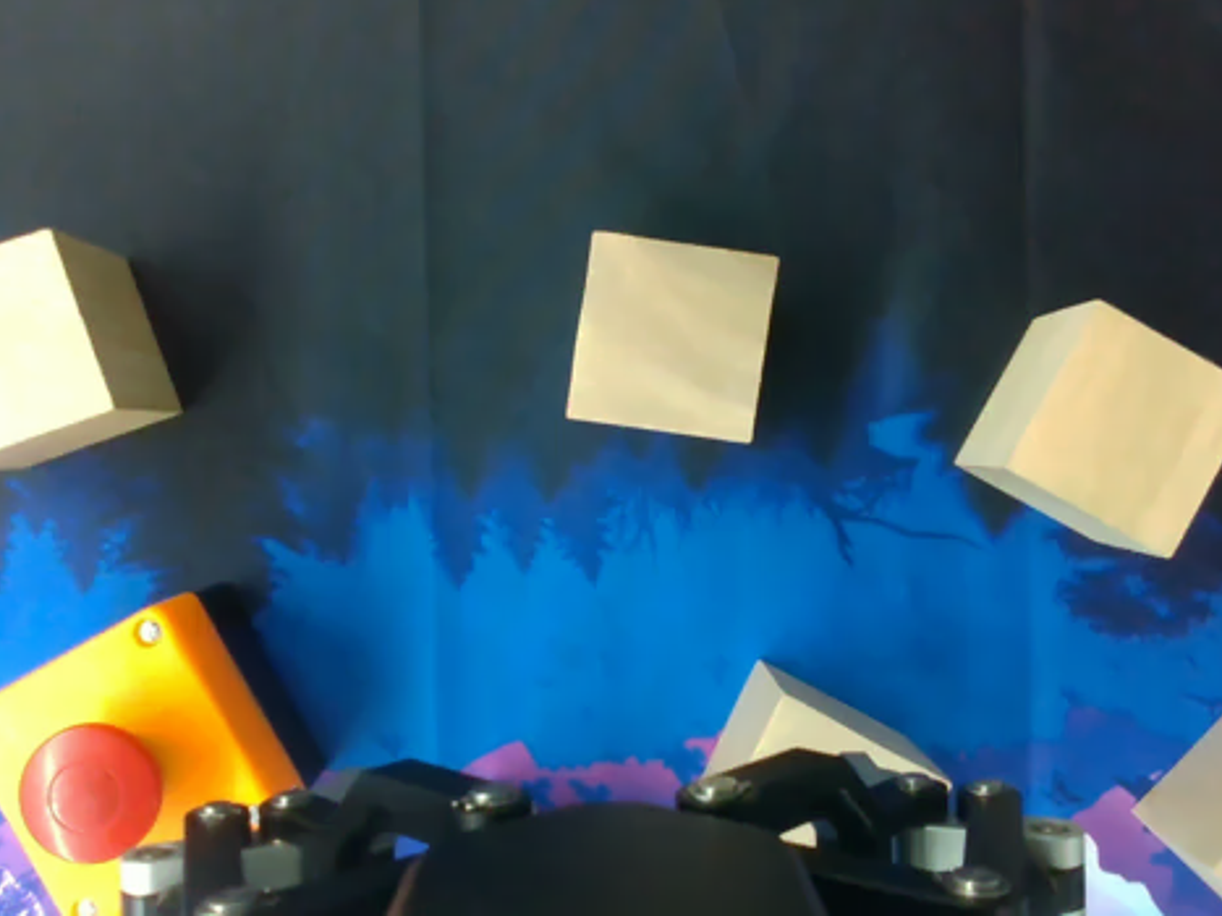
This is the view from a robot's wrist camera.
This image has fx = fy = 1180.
<question>If a spotlight crossed the photo starting at the right edge, would it light the wooden block located at (17, 328) before or after lighting the centre?</question>
<answer>After</answer>
<question>If only the right half of the picture were blacked out, would the wooden block located at (17, 328) be mostly blacked out too?</question>
<answer>No</answer>
<question>If you rotated this photo by 180 degrees, would the red button located at (90, 783) be the lower of the two, compared with the wooden block located at (17, 328)?</question>
<answer>No</answer>
<question>If you stood in front of the camera, facing it, which way, right or left, would you turn your head to look straight at the red button located at (90, 783)?</question>
<answer>Right</answer>
